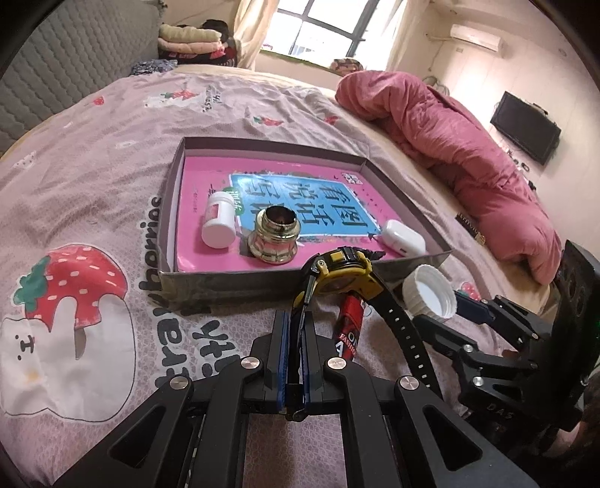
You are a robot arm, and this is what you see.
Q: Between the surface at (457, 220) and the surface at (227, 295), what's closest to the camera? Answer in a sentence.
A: I'd say the surface at (227, 295).
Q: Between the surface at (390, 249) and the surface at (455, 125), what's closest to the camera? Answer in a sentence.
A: I'd say the surface at (390, 249).
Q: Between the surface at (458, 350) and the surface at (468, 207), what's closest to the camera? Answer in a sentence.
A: I'd say the surface at (458, 350).
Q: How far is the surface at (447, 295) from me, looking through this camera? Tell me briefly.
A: About 16.6 centimetres from the camera.
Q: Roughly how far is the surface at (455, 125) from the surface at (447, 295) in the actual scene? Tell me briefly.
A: Close to 71.1 centimetres.
